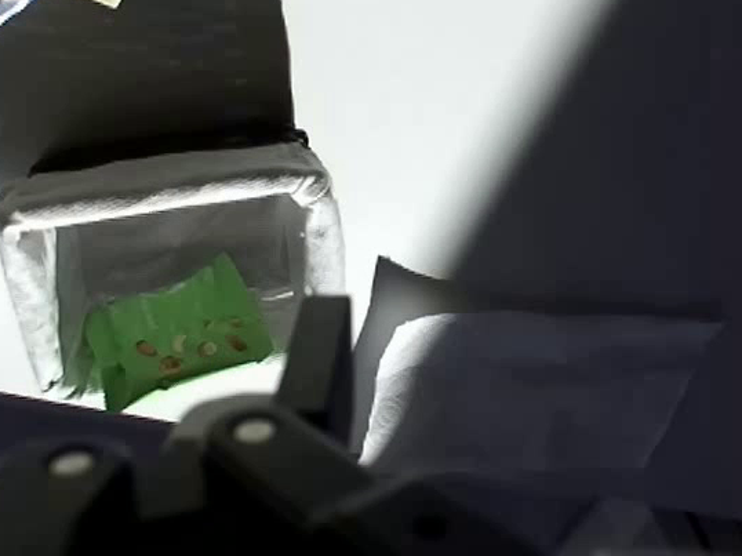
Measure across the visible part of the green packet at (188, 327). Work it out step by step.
Actual size ≈ 10.3 cm
Opposite edges: (92, 366), (256, 300)
Apparent size = √((256 - 92)² + (366 - 300)²) = 177 px
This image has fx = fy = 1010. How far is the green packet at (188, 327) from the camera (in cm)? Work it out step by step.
Depth = focal length × actual size / apparent size = 1010 × 10.3 / 177 = 58.8 cm
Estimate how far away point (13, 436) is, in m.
0.745
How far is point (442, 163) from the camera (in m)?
0.671
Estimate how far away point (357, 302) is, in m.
0.728
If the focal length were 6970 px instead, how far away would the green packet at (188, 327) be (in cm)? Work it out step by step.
Depth = focal length × actual size / apparent size = 6970 × 10.3 / 177 = 405.6 cm
